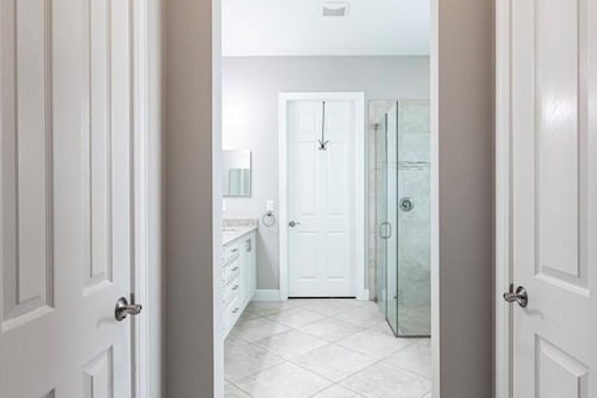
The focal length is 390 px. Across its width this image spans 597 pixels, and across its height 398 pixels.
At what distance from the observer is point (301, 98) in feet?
14.5

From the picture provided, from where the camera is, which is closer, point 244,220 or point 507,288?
point 507,288

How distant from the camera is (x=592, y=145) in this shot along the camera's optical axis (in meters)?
0.87

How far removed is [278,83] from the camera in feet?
14.5

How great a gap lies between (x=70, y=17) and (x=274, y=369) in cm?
238

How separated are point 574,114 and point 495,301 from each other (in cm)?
72

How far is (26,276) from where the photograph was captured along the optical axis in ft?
2.66

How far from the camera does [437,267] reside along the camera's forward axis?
1.43 meters

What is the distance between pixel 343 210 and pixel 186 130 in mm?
3190

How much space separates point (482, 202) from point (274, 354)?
211 cm

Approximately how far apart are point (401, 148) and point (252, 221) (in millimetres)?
1968

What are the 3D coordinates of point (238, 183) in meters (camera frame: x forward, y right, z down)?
(4.51, -0.67, -0.17)

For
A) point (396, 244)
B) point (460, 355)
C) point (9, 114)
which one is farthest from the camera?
point (396, 244)

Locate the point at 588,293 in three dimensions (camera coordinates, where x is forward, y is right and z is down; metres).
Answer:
(0.89, 0.70, 0.23)

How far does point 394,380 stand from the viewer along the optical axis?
2.48 m

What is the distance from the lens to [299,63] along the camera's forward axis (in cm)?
437

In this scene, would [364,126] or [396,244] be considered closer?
[396,244]

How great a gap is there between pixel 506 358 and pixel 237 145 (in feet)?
12.2

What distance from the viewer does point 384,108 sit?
4328 millimetres

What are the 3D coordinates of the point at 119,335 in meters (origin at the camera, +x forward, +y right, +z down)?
(1.19, -0.53, 0.41)

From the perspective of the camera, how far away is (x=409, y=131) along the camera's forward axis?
10.8ft

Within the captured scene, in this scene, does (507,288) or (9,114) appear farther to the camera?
(507,288)

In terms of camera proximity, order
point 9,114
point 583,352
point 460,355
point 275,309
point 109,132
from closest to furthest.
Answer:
1. point 9,114
2. point 583,352
3. point 109,132
4. point 460,355
5. point 275,309
